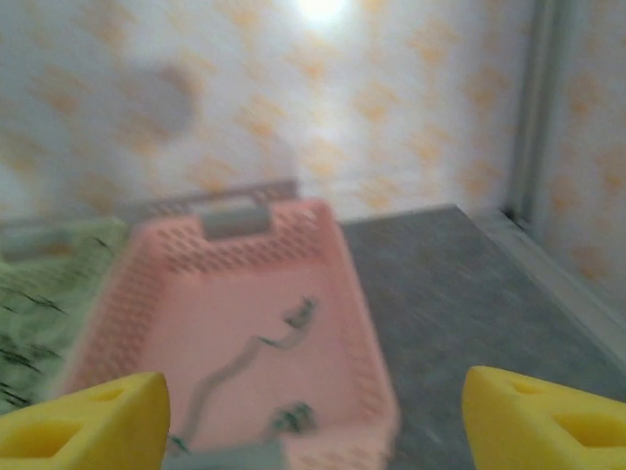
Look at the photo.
Q1. What depth would a depth sensor at the camera report for the grey handle strip at (233, 223) (centimeters)? No need to be exact. Answer in a sentence.
A1. Looking through the camera, the grey handle strip at (233, 223) is about 48 centimetres away.

Q2. Find the difference in distance from the camera, the point at (122, 211) versus the point at (171, 316). Report lengths in centimeters. No need to be exact. Answer in a sentence.
A2. How much farther the point at (122, 211) is than the point at (171, 316) from the camera: 10 centimetres.

Q3. distance from camera to the point at (48, 98) (centimeters)? No need to be exact. Answer in a sentence.
A3. By my estimate, the point at (48, 98) is 47 centimetres from the camera.

